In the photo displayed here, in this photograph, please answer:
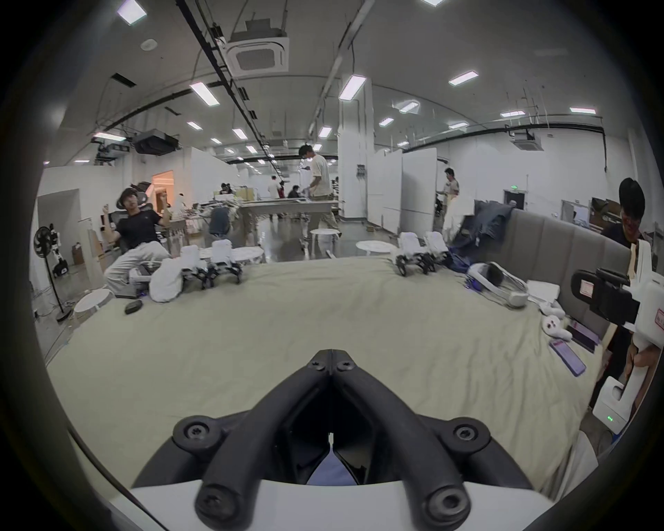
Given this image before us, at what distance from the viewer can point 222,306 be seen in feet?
1.944

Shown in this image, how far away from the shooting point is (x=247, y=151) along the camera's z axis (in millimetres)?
6552

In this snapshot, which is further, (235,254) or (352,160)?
(352,160)

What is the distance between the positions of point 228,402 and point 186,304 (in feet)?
1.601

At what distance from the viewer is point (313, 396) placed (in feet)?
0.230

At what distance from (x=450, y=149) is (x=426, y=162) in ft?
18.650

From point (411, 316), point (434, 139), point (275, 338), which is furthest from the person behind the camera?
point (434, 139)

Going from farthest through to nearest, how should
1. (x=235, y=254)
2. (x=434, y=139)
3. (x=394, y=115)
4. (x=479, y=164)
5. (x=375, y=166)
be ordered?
(x=434, y=139), (x=394, y=115), (x=479, y=164), (x=375, y=166), (x=235, y=254)

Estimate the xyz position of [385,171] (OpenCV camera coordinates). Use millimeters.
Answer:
(1237, -2187, 4125)

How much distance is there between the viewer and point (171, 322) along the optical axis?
477mm

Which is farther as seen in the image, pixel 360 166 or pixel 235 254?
pixel 360 166

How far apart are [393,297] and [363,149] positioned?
20.021 ft

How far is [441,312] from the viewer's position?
0.552 m

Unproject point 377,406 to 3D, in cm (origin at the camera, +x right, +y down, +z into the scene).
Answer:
(1.6, 5.2, 5.9)

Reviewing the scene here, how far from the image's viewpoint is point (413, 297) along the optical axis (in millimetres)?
654

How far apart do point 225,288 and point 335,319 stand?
0.486 m

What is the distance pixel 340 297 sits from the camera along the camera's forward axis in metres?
0.666

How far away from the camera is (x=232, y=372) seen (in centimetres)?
34.0

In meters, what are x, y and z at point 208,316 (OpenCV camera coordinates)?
(-0.392, 0.162, 0.528)

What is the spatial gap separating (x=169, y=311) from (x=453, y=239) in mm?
1439

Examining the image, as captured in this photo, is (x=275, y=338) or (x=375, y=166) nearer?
(x=275, y=338)

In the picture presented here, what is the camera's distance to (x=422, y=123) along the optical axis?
6.217m

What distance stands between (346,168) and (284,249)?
3707 mm
